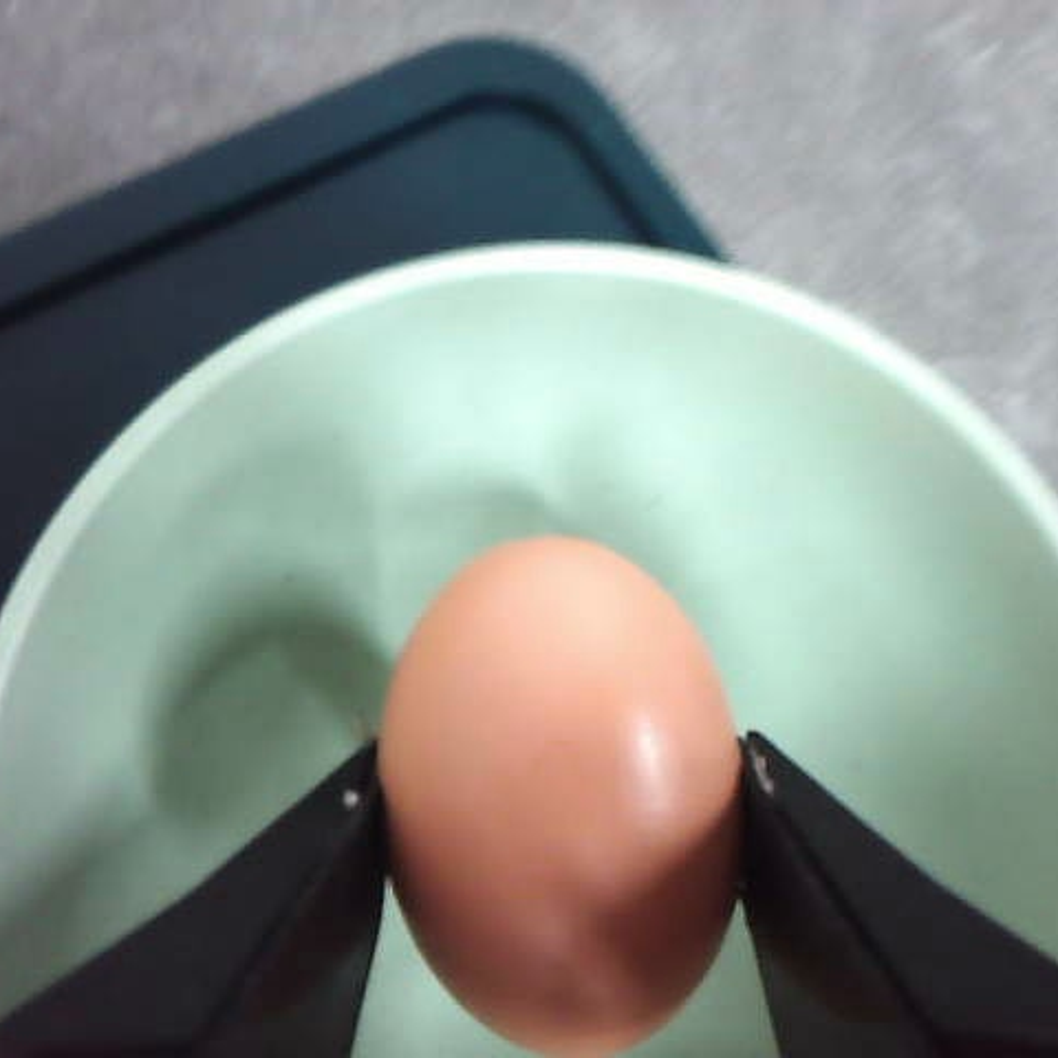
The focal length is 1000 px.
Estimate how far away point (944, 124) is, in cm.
22.6
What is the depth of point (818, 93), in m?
0.22
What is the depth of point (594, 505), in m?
0.17
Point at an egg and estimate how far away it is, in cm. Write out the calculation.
Pixel: (560, 750)
Edge pixels: (384, 796), (737, 796)
Size in pixels = 737 - 384 = 353 px
Real size ≈ 3.8 cm
Distance = focal length × real size / size in pixels = 1000 × 3.8 / 353 = 10.8 cm
